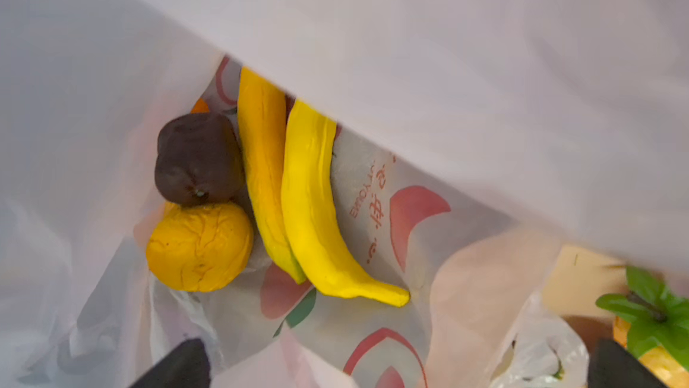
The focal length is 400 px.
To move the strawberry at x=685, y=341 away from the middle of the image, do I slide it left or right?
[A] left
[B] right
B

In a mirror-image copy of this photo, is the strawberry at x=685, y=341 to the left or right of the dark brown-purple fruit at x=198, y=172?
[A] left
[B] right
A

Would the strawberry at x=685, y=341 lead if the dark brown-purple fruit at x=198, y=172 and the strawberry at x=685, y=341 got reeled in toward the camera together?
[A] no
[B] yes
B

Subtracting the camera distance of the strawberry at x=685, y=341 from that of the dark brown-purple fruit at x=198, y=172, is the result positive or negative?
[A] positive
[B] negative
A

